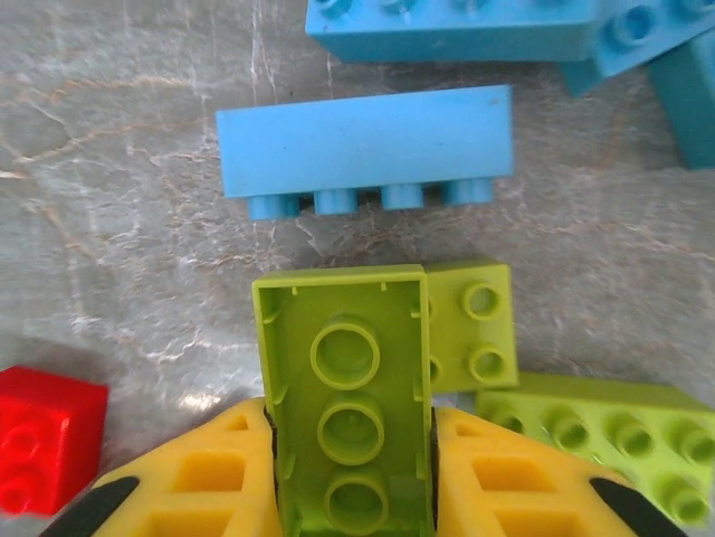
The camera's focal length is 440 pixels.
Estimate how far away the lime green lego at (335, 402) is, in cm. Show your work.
Real size ≈ 3.2 cm
Opposite edges: (267, 405), (429, 400)
Apparent size = √((429 − 267)² + (405 − 400)²) = 162 px
Depth = focal length × real size ÷ apparent size = 440 × 3.2 ÷ 162 = 8.7 cm
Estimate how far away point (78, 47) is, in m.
0.124
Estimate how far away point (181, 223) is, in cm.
12.9
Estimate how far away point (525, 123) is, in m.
0.122
